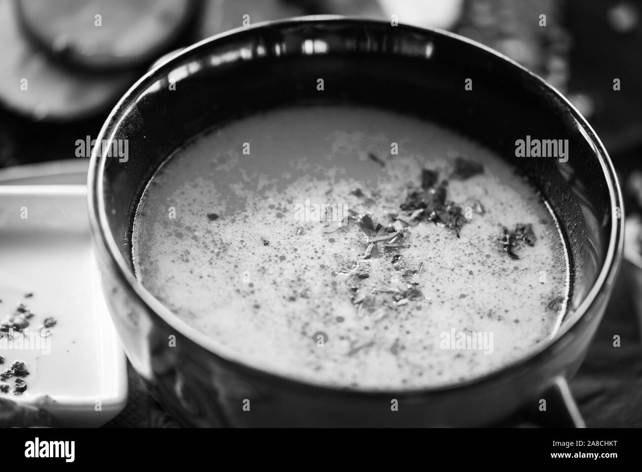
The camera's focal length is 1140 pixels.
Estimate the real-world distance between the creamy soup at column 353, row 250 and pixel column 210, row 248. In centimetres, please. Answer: My estimate is 3.6 centimetres.
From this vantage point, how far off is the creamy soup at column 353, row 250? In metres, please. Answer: The creamy soup at column 353, row 250 sits about 0.285 metres away.
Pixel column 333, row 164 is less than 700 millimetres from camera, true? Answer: Yes.
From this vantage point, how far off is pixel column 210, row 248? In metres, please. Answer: Depth: 0.284 metres.
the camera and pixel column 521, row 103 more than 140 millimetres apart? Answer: Yes.
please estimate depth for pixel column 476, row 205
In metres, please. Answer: It's about 0.306 metres away.
